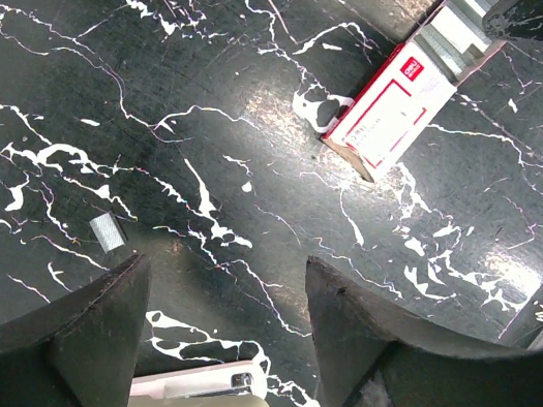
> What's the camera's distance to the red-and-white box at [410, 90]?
approx. 0.219 metres
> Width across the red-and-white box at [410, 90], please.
approx. 0.040 metres
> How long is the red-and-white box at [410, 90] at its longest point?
approx. 0.069 metres
